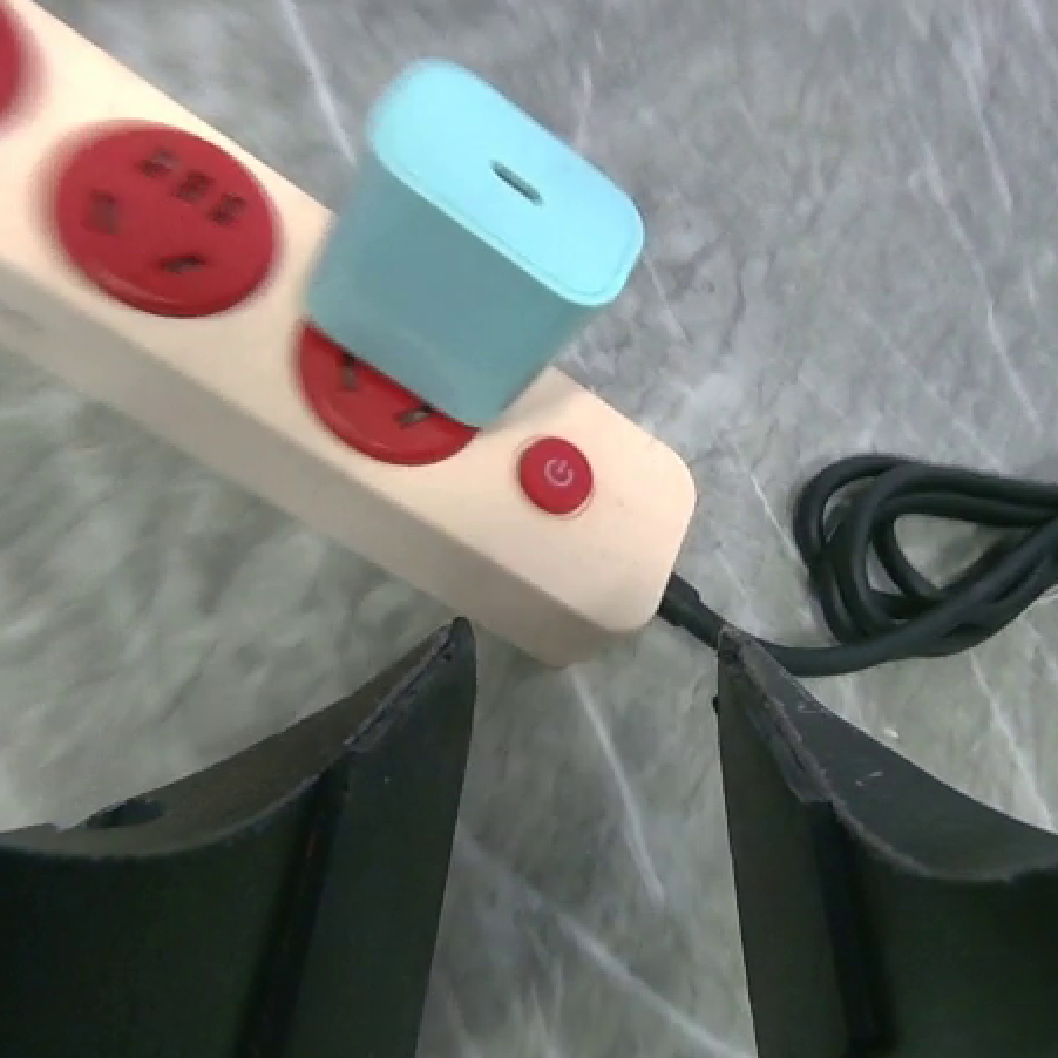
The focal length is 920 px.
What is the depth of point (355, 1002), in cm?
8.9
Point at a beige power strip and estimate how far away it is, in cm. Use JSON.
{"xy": [557, 582], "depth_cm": 17.2}
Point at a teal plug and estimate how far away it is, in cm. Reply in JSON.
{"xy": [479, 242], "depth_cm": 13.0}
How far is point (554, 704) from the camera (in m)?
0.196
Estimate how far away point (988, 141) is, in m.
0.377
